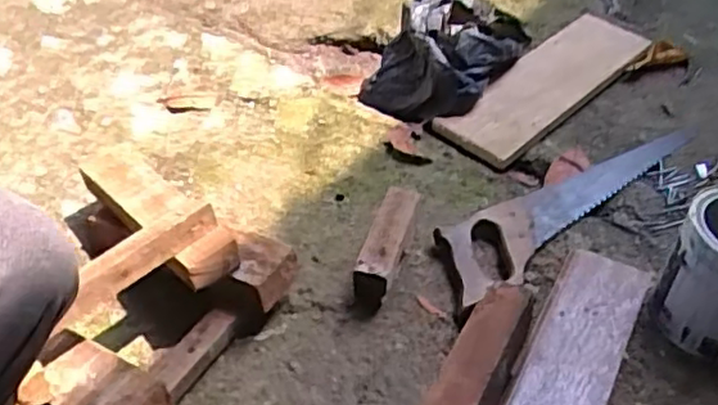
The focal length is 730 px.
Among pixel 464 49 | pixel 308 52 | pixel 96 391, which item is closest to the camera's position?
pixel 96 391

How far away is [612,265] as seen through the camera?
2.522ft

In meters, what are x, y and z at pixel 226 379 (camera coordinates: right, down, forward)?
(-0.121, 0.162, 0.676)

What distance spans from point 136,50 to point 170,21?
0.09 meters

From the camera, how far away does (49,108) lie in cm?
96.3

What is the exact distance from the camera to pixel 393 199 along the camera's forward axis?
758 millimetres

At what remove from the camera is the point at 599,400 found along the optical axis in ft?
2.12

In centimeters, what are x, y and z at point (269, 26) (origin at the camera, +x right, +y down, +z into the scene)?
(-13.9, -27.2, 113.0)

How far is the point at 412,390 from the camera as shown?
0.67 m

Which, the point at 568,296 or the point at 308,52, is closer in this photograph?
the point at 568,296

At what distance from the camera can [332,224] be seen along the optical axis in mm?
820

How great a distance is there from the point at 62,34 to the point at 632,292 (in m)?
0.87

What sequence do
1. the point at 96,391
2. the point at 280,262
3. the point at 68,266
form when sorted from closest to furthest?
1. the point at 68,266
2. the point at 96,391
3. the point at 280,262

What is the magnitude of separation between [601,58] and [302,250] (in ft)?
1.75

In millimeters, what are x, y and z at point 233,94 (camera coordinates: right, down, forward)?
(-168, -144, 982)

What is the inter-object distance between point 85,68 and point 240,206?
0.37 metres

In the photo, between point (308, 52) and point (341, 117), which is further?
point (308, 52)

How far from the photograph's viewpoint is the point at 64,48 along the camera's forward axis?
105.8 centimetres

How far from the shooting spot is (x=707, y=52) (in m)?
1.08

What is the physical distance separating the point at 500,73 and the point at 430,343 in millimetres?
443

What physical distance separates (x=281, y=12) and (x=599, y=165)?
0.55 meters

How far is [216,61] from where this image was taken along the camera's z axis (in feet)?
3.44
